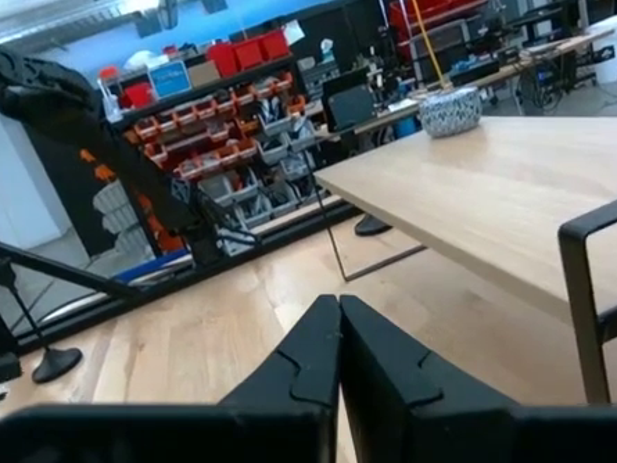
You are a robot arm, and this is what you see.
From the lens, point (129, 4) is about 3.96 m away.
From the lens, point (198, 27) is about 4.03 m away.
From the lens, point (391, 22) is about 4.11 m away.
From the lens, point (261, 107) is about 2.48 m away.
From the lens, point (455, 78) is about 2.70 m away.
